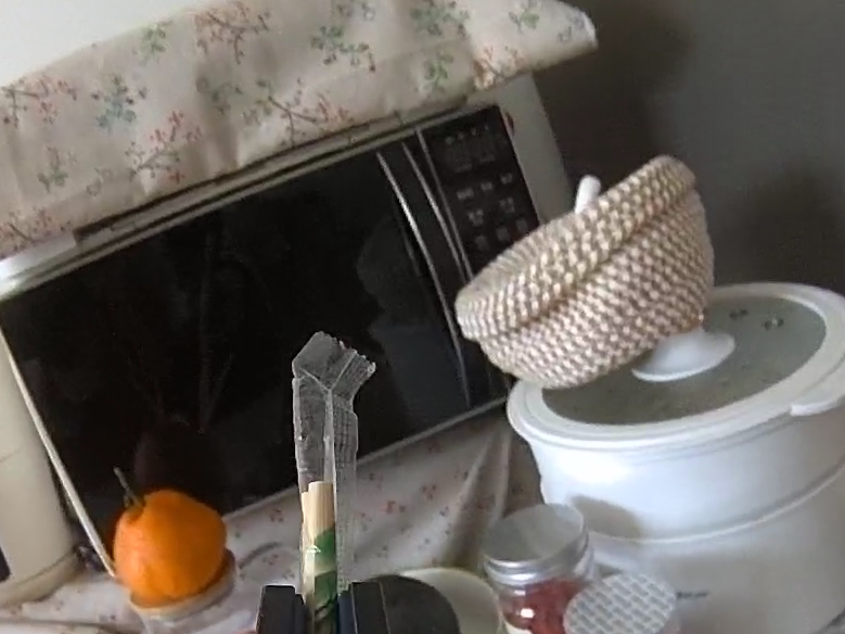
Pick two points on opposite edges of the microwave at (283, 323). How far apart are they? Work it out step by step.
Real size ≈ 44.6 cm
Endpoints: (38, 419), (536, 225)
Size in pixels = sqrt((536 - 38)^2 + (419 - 225)^2) = 534 px
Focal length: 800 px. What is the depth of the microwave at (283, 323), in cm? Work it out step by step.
Distance from the camera = focal length * real size / size in pixels = 800 * 44.6 / 534 = 66.8 cm
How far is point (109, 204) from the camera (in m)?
0.57
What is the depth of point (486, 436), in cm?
73.0
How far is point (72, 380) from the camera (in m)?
0.62
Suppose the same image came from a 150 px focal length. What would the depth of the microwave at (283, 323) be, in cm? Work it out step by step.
Distance from the camera = focal length * real size / size in pixels = 150 * 44.6 / 534 = 12.5 cm
